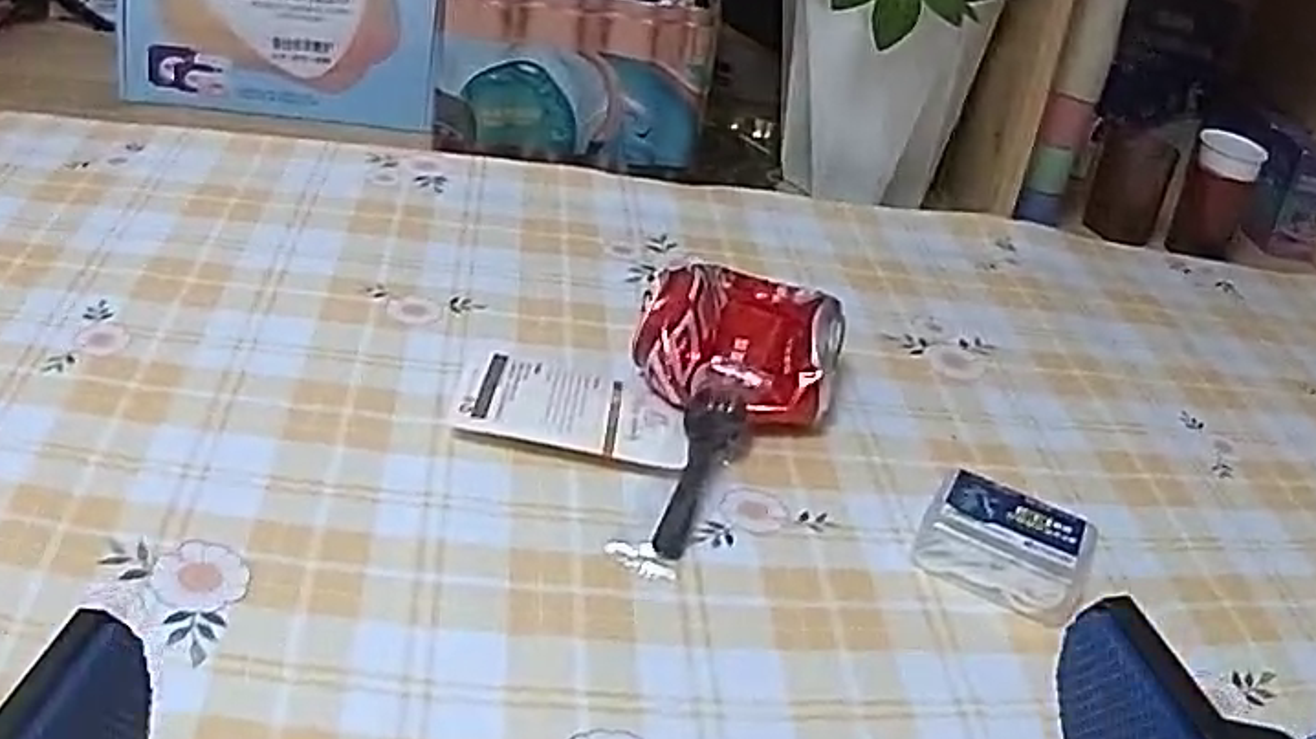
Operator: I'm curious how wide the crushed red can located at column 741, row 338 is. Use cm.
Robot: Somewhere near 10 cm.
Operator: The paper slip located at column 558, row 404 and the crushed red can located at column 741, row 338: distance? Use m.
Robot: Approximately 0.11 m.
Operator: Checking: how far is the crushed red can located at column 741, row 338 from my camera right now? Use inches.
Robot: Around 23 in.
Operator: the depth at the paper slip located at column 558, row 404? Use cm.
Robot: I'd estimate 53 cm.
